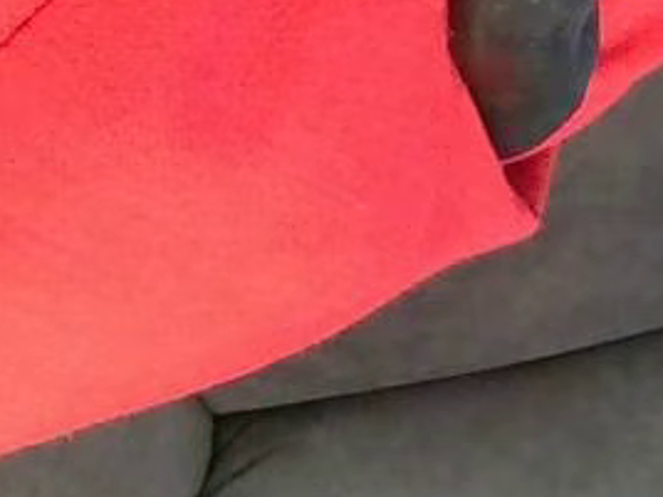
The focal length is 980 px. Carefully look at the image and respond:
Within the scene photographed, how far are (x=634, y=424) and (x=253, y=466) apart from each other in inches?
10.31

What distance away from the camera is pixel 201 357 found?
0.089m

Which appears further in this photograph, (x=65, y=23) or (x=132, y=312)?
(x=132, y=312)

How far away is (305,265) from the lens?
0.083m

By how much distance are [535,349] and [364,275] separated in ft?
1.990

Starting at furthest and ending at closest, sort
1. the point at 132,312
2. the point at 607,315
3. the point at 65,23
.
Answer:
the point at 607,315 → the point at 132,312 → the point at 65,23

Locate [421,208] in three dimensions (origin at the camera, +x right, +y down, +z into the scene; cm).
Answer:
(0.8, -0.3, 8.4)

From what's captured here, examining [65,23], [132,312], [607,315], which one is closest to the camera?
[65,23]

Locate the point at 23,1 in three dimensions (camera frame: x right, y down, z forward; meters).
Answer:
(-0.020, -0.016, 0.059)

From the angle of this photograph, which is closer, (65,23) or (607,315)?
(65,23)

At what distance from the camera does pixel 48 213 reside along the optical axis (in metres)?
0.071

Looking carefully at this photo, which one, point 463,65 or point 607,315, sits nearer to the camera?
point 463,65

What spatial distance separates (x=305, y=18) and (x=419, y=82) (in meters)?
0.012

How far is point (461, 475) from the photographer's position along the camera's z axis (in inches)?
26.78

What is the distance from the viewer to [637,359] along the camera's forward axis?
0.678 metres

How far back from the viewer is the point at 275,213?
77mm

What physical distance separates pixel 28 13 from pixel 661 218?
1.806ft

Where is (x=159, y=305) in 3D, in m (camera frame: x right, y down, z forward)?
(-0.015, 0.005, 0.082)

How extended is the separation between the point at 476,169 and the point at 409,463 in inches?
24.66

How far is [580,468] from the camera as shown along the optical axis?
26.21 inches

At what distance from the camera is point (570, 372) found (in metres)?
0.684

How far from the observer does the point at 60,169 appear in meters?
0.068
